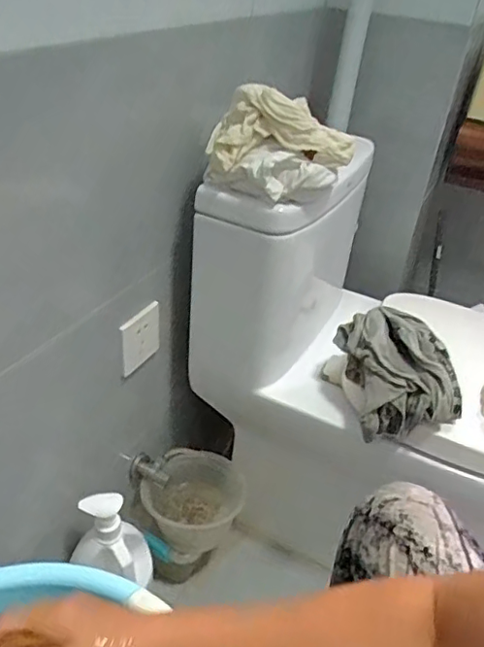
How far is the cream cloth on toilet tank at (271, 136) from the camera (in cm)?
67.5
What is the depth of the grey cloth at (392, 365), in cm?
80.0
